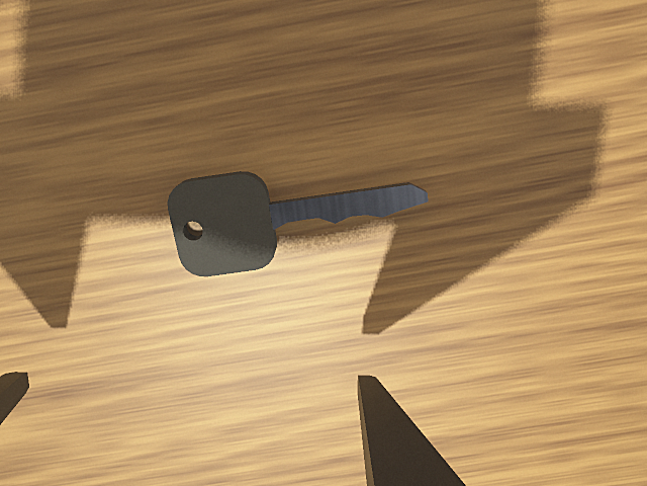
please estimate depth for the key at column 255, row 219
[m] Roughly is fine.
0.12
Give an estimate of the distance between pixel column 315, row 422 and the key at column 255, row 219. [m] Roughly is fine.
0.05
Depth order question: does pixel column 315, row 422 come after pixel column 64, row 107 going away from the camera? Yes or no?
yes
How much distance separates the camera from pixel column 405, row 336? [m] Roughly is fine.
0.13
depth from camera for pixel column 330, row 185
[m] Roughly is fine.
0.12
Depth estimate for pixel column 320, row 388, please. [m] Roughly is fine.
0.13
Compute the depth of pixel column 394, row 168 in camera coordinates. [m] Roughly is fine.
0.12
